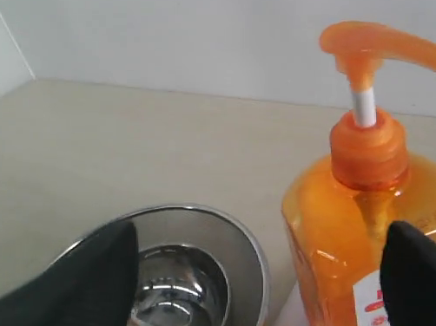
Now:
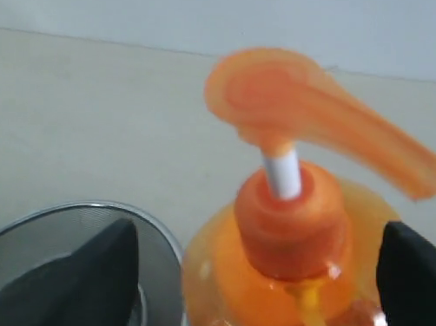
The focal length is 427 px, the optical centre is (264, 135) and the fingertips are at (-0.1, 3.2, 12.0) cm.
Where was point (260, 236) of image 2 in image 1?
[346, 153]
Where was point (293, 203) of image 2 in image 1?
[370, 129]
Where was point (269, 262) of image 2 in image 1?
[351, 172]
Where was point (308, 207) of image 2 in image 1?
[380, 132]
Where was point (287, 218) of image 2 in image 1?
[366, 139]
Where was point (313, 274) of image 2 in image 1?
[381, 186]
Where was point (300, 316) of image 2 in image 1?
[371, 218]
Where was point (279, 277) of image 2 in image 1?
[357, 185]
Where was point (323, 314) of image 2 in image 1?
[386, 220]
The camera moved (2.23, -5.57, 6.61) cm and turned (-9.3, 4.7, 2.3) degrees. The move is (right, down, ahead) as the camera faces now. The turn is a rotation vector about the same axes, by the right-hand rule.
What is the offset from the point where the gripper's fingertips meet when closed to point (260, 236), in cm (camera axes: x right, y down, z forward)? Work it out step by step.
In image 1: (346, 153)
Lens distortion: small
Without the rotation = (346, 153) rotated by (9.3, -4.7, -2.3) degrees = (310, 81)
Disparity in y = 81 - 236 = -155 px
Pixels from centre = 81 - 135 = -54 px
Depth = (focal length * move down - pixels from centre * move ahead) / disparity = (427 * (-5.57) - (-54) * 6.61) / (-155) = (-2378.39 - (-356.94)) / (-155) = -2021.45 / (-155) = 13.0 cm
Right of the camera = (x - centre x) * depth / focal length = (260 - 264) * 13.0 / 427 = -0.1 cm
Down from the camera = (y - centre y) * depth / focal length = (236 - 135) * 13.0 / 427 = 3.1 cm
From the fingertips = (right, down, depth) - fingertips = (-0.1, 3.1, 13.0) - (-0.1, 3.2, 12.0) = (0.0, -0.1, 1.0) cm
Would closing now pinch that exact spot? maybe
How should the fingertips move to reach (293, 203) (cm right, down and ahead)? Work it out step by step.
In image 1: (370, 129)
Lens distortion: small
Without the rotation = (370, 129) rotated by (9.3, -4.7, -2.3) degrees = (333, 56)
Disparity in y = 56 - 203 = -147 px
Pixels from centre = 56 - 135 = -79 px
Depth = (focal length * move down - pixels from centre * move ahead) / disparity = (427 * (-5.57) - (-79) * 6.61) / (-147) = (-2378.39 - (-522.19)) / (-147) = -1856.2 / (-147) = 12.6 cm
Right of the camera = (x - centre x) * depth / focal length = (293 - 264) * 12.6 / 427 = 0.9 cm
Down from the camera = (y - centre y) * depth / focal length = (203 - 135) * 12.6 / 427 = 2.0 cm
From the fingertips = (right, down, depth) - fingertips = (0.9, 2.0, 12.6) - (-0.1, 3.2, 12.0) = (1.0, -1.2, 0.6) cm
Would closing now pinch that exact spot? maybe
